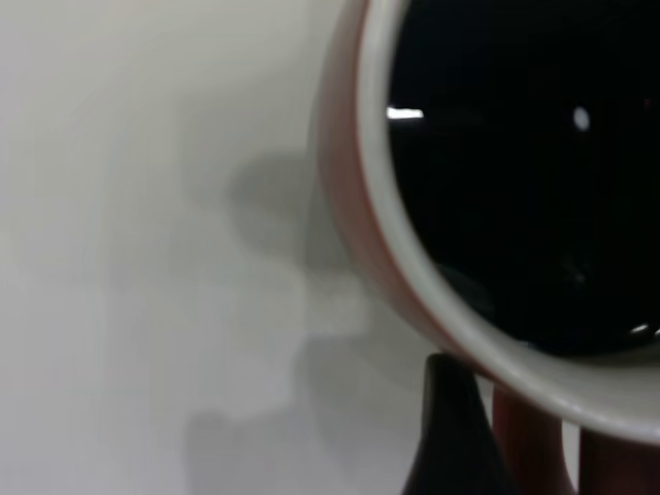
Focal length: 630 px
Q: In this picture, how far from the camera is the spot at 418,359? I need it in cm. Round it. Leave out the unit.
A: 19
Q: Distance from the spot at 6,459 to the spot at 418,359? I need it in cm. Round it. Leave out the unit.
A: 13
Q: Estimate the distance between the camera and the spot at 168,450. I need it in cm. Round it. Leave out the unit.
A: 19
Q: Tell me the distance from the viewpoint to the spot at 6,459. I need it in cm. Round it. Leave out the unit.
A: 19
